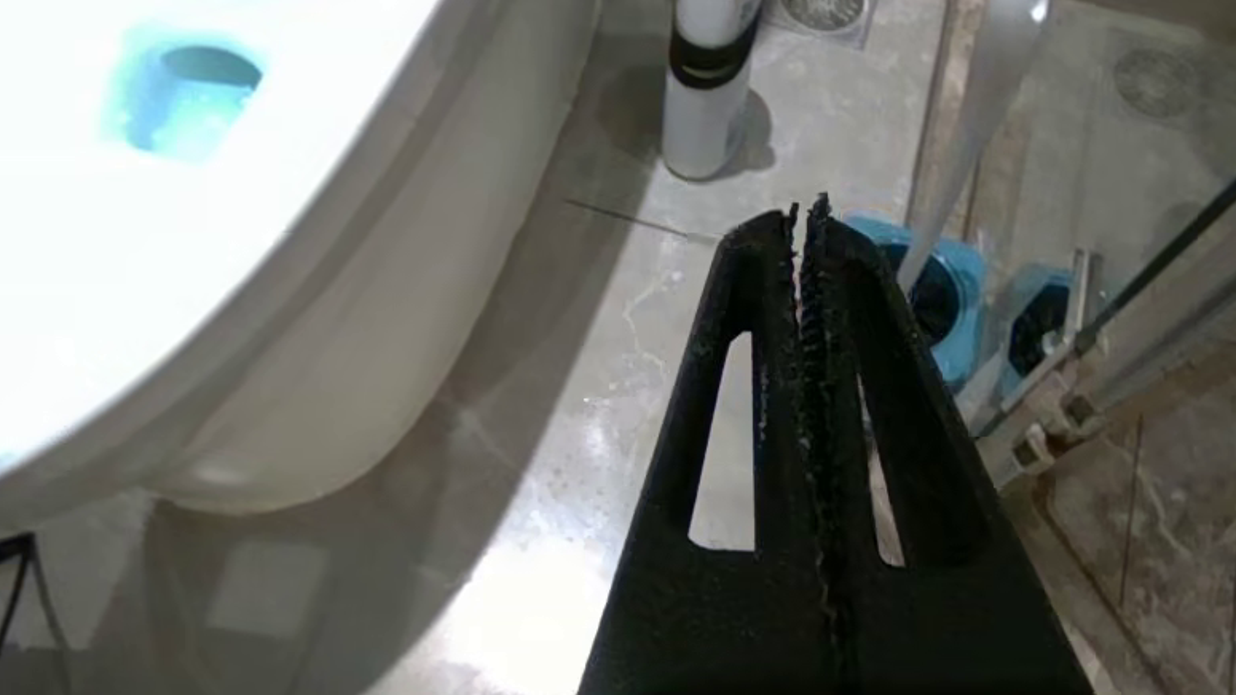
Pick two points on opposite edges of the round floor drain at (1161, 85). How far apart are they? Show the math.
Real span ≈ 7.7 cm
Endpoints: (1113, 71), (1196, 95)
Span in pixels = √((1196 - 1113)² + (95 - 71)²) = 86 px
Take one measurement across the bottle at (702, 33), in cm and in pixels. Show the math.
Real span ≈ 5.6 cm
Endpoints: (674, 31), (753, 39)
Span in pixels = √((753 - 674)² + (39 - 31)²) = 79 px
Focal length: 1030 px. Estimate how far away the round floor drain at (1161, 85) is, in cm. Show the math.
Distance from the camera = focal length × real span / span in pixels = 1030 × 7.7 / 86 = 92.2 cm
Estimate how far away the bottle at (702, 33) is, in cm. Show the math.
Distance from the camera = focal length × real span / span in pixels = 1030 × 5.6 / 79 = 73.0 cm
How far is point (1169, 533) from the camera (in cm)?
74.7
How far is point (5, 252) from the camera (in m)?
0.538
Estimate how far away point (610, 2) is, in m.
0.943
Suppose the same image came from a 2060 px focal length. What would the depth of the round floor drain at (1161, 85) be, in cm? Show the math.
Distance from the camera = focal length × real span / span in pixels = 2060 × 7.7 / 86 = 184.4 cm
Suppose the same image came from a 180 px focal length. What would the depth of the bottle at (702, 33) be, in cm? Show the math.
Distance from the camera = focal length × real span / span in pixels = 180 × 5.6 / 79 = 12.8 cm
